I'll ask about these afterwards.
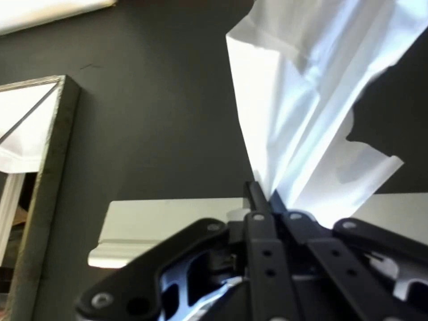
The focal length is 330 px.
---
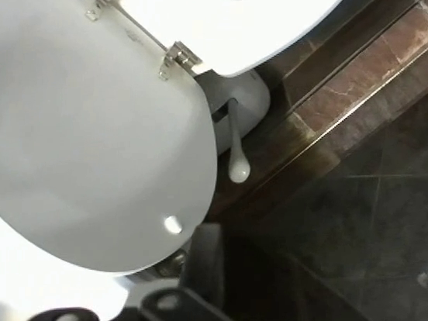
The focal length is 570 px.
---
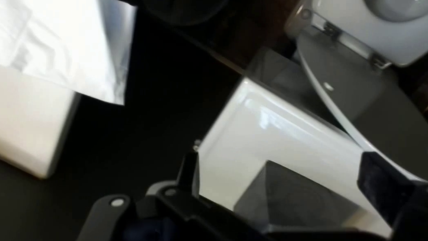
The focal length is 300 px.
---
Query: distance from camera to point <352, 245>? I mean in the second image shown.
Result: About 44.5 inches
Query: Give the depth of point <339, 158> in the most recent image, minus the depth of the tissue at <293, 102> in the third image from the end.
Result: 10.0 inches
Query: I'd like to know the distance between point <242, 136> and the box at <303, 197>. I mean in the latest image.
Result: About 4.6 inches
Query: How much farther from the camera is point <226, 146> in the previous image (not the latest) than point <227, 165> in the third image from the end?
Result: 31.0 inches
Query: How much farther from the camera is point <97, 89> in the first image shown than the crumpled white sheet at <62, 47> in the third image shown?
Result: 2.7 inches
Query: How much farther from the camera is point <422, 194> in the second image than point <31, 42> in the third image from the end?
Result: 25.2 inches
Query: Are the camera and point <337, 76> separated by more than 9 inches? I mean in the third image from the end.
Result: No
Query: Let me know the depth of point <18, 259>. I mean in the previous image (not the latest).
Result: About 19.3 inches
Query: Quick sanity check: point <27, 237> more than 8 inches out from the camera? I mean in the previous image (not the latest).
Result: Yes
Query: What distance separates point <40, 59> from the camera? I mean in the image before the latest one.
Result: About 23.5 inches
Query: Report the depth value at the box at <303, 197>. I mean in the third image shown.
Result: About 15.7 inches
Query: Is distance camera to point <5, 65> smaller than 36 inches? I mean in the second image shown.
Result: Yes
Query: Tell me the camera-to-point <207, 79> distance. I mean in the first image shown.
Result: About 12.5 inches
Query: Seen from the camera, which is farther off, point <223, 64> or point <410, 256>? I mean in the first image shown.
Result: Point <223, 64>
